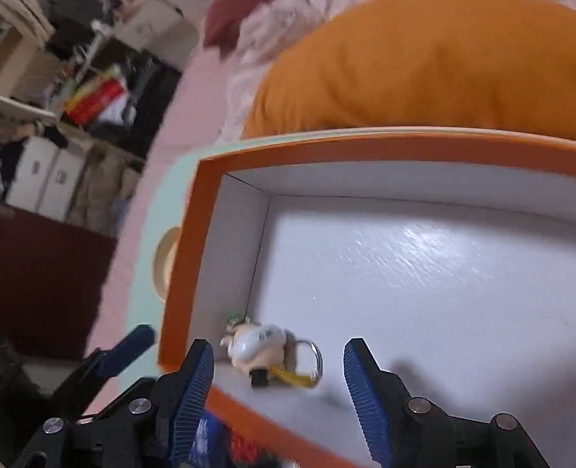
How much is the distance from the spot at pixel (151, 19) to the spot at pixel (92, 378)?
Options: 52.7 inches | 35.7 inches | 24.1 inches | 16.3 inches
52.7 inches
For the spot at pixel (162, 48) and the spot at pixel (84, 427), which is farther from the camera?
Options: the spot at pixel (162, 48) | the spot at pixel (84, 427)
the spot at pixel (162, 48)
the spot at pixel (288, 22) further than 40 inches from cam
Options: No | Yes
No
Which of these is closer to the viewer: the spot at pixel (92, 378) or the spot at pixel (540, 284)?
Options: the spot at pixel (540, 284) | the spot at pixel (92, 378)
the spot at pixel (540, 284)
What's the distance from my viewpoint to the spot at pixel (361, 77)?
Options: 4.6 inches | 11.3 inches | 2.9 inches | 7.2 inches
7.2 inches
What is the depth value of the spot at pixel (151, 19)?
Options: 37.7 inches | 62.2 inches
37.7 inches
